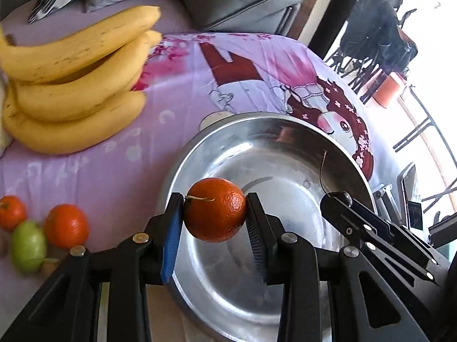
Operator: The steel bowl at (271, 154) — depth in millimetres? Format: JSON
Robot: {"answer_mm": 233}
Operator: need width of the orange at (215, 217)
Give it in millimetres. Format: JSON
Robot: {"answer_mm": 32}
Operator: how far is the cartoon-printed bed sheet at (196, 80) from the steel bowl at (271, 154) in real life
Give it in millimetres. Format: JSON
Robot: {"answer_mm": 143}
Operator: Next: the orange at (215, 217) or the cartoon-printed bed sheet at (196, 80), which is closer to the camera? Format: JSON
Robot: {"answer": "orange"}
